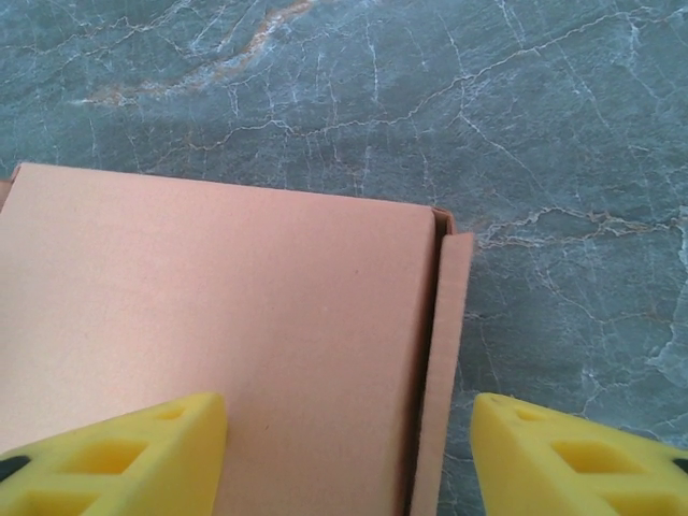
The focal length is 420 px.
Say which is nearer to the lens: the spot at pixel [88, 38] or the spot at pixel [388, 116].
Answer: the spot at pixel [388, 116]
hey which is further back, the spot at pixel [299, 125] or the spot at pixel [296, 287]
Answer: the spot at pixel [299, 125]
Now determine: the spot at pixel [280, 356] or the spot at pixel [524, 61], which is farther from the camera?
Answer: the spot at pixel [524, 61]
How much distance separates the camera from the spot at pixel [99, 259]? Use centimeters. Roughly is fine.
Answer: 12cm
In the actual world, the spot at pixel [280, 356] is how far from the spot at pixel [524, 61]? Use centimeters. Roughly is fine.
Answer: 12cm
